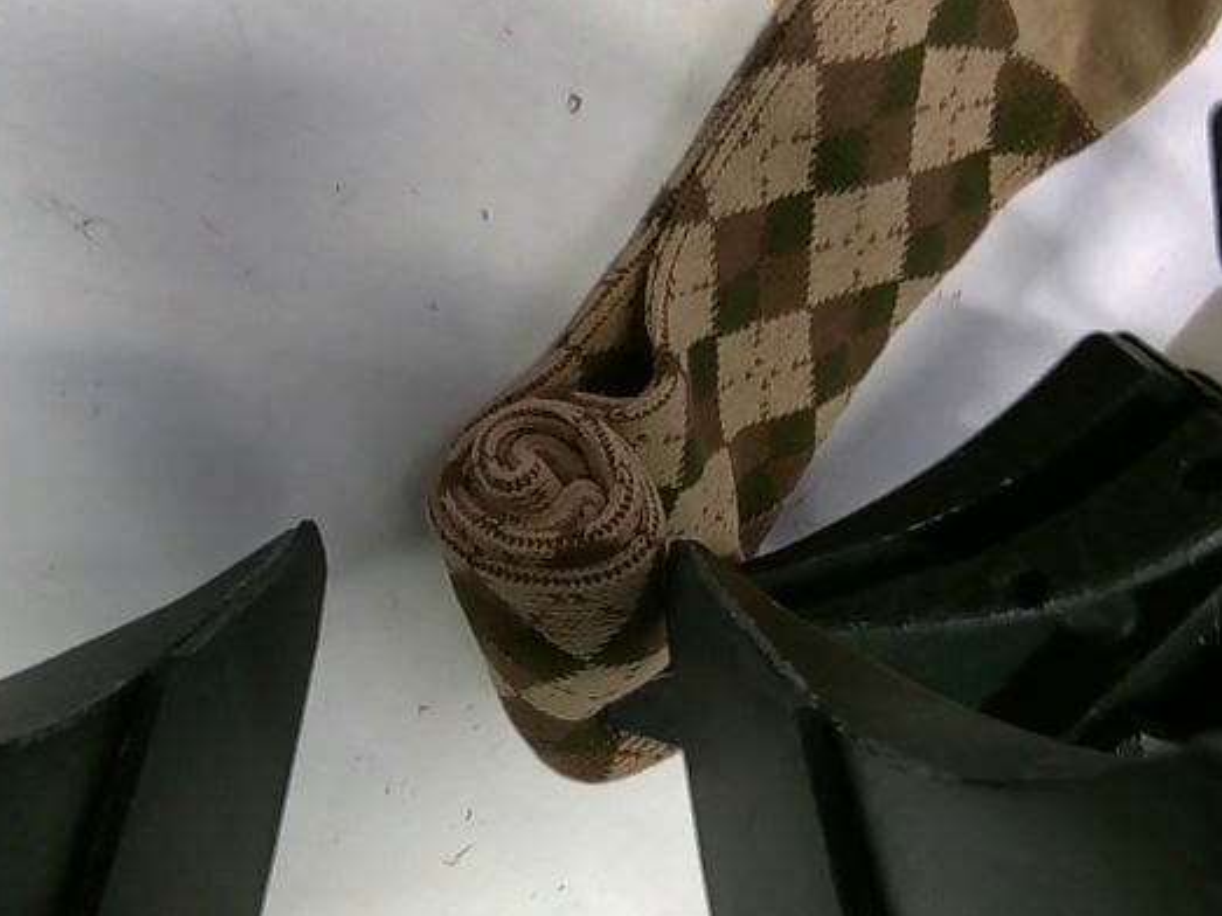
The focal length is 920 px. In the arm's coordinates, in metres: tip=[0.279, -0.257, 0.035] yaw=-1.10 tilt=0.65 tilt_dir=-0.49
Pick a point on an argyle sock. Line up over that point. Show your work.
Argyle sock: pixel (977, 24)
Spot straight below the gripper: (492, 553)
Error right in the image ≈ 0.116 m
Error up in the image ≈ 0.073 m
Image right, in the arm's axes = (cos(yaw), sin(yaw)) = (cos(-1.10), sin(-1.10)) = (0.454, -0.891)
Image up, in the arm's axes = (-sin(yaw), cos(yaw)) = (0.891, 0.454)
Move = error right · image right + error up · image up = 0.116 · (0.454, -0.891) + 0.073 · (0.891, 0.454) = (0.118, -0.070) m
Target = tip + move = (0.279, -0.257) + (0.118, -0.070) = (0.397, -0.327) m
Length of the move = √(0.118² + (-0.070)²) = 0.137 m
Already lined up (within 0.02 m)? 0.137 ≥ 0.02, so no
